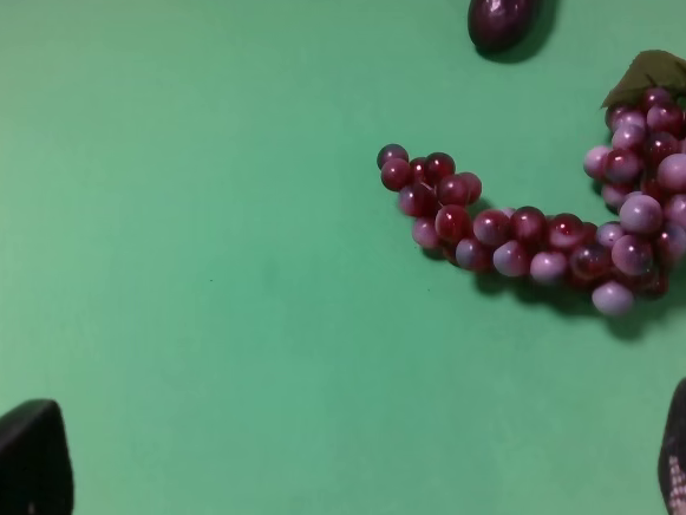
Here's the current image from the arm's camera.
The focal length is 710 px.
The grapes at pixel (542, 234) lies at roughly 33.5 cm from the camera.
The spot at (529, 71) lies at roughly 44.3 cm from the camera.
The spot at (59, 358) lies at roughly 34.3 cm from the camera.
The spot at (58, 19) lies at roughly 51.4 cm from the camera.
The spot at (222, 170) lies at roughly 41.1 cm from the camera.
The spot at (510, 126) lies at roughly 41.5 cm from the camera.
